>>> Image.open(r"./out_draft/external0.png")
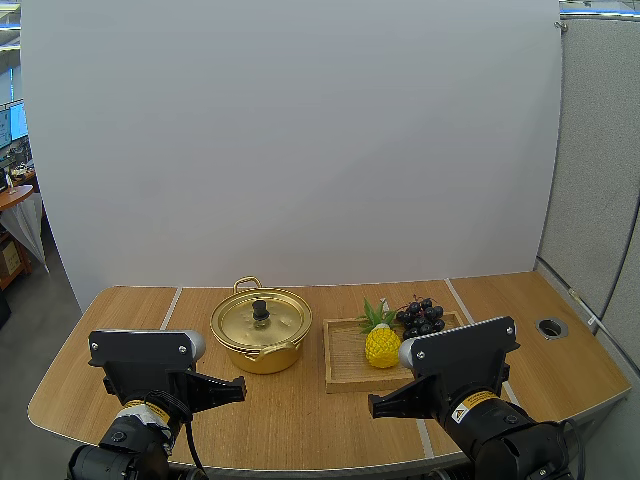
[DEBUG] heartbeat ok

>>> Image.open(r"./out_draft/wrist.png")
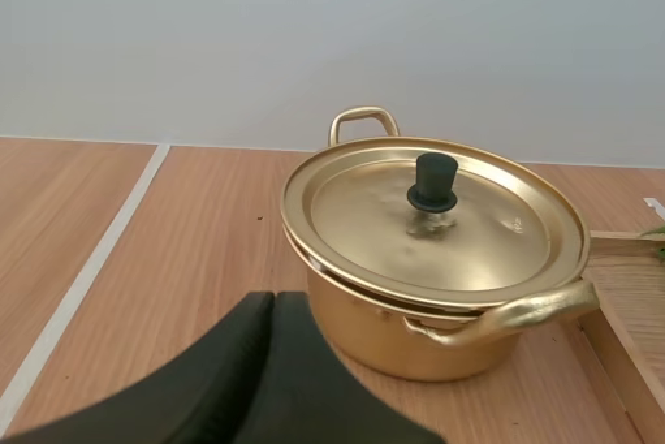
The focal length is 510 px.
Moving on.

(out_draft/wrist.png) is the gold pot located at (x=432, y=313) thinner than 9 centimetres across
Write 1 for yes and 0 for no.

0

